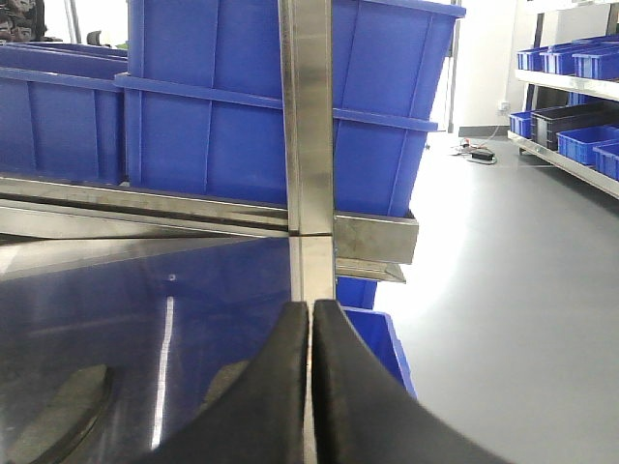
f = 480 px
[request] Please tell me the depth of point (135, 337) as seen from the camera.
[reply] 0.43m
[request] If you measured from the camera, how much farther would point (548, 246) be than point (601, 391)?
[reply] 1.19m
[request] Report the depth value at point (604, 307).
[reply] 2.33m
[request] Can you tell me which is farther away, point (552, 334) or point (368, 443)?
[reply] point (552, 334)
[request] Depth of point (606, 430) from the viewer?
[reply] 1.61m
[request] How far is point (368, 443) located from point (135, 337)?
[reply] 0.41m
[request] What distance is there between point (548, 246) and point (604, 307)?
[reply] 0.70m
